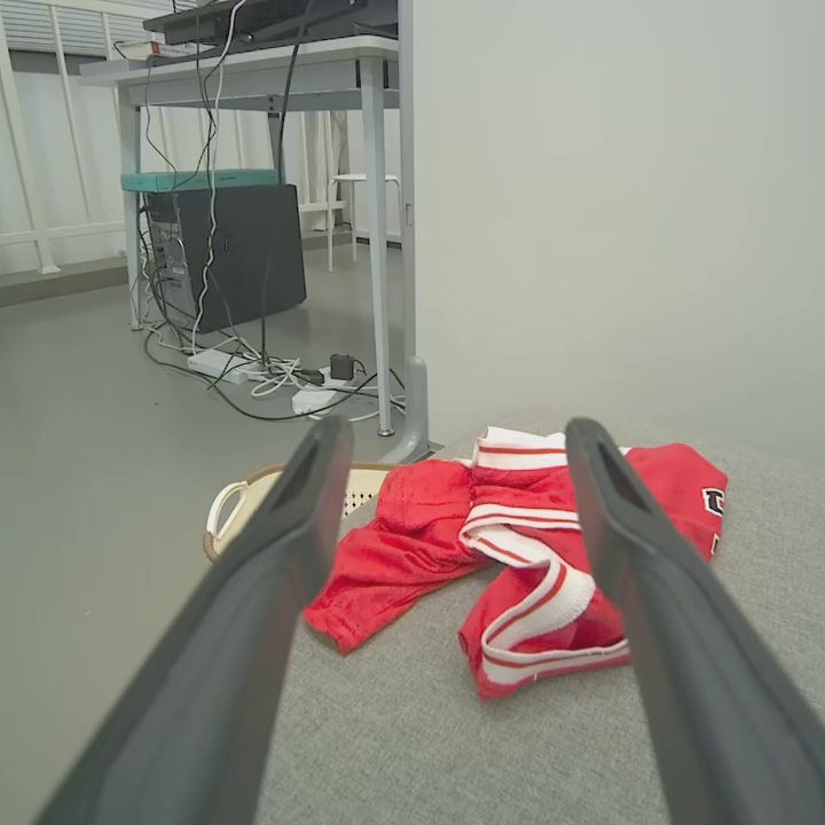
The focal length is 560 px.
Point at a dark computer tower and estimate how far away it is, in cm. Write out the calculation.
Location: (254, 276)
Opposite edges: (152, 264), (301, 252)
Apparent span = √((301 - 152)² + (264 - 252)²) = 149 px
Real span ≈ 50.5 cm
Distance from the camera = focal length × real span / apparent span = 560 × 50.5 / 149 = 189.8 cm
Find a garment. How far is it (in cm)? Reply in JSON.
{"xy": [469, 513], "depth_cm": 32.9}
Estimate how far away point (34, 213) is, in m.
2.155
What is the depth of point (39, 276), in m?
2.253
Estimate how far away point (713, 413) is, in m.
0.764
